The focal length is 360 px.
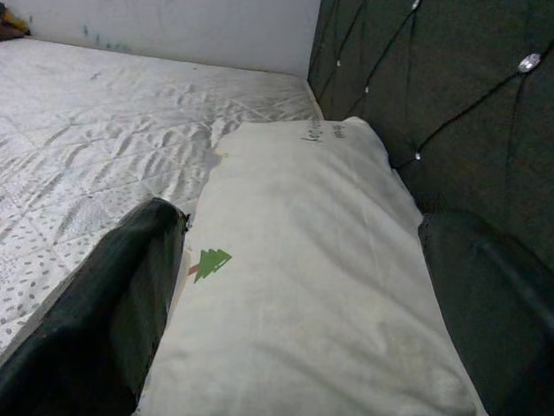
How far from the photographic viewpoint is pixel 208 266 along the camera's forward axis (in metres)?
0.37

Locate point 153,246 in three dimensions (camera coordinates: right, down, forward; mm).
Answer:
(-26, 8, 76)

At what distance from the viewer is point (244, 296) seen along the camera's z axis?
1.067ft

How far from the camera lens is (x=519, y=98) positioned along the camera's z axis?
1.155 ft

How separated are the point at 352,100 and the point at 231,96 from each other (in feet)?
1.45

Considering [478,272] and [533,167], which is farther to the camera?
[533,167]

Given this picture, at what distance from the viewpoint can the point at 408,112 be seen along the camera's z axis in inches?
22.24

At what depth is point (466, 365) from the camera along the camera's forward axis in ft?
0.27

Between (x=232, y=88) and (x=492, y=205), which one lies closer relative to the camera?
(x=492, y=205)

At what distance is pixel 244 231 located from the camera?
382mm

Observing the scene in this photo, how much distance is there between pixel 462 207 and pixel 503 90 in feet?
0.43

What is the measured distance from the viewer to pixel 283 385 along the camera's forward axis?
0.916 ft

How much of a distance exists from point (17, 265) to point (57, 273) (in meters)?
0.05

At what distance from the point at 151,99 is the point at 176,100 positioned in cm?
6.7

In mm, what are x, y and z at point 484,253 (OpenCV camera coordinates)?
(42, 9, 74)

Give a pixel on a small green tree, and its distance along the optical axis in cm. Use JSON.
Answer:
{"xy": [211, 260], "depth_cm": 37.4}

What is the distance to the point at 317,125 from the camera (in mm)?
606

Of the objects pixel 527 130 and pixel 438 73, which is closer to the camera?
pixel 527 130
